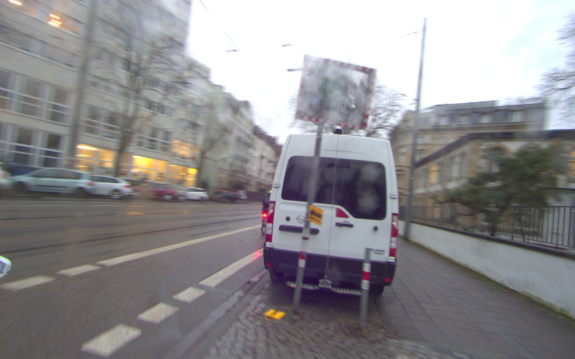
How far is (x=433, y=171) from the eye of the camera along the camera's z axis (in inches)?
1313

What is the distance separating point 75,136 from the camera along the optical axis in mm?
29176

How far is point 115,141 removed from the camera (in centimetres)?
3157

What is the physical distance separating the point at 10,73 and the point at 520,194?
34.1m

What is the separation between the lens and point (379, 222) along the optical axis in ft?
14.3

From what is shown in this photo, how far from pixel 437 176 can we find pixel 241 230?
26789mm

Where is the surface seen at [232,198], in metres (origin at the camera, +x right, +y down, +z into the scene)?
(-8.13, 1.49, 42.37)

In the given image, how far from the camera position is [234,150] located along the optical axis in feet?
194

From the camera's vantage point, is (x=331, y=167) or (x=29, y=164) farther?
(x=29, y=164)

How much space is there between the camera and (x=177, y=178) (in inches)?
1730

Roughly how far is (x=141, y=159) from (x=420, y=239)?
33.1 meters

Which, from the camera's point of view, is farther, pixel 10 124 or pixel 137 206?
pixel 10 124

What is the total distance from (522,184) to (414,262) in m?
11.1

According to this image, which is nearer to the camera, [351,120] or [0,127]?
[351,120]

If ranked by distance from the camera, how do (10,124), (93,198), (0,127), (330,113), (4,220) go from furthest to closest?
1. (0,127)
2. (10,124)
3. (93,198)
4. (4,220)
5. (330,113)

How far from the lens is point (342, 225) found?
4.34m

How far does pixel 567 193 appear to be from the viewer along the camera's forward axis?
18.2m

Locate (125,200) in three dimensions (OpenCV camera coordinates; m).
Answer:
(-11.12, 0.85, 20.17)

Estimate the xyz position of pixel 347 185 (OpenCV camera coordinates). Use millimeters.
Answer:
(864, -23, 4362)

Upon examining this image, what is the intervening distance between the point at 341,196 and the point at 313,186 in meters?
0.45

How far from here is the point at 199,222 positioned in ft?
39.6

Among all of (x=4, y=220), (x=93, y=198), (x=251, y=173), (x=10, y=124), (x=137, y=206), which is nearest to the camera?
(x=4, y=220)

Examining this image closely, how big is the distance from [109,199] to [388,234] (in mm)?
20509
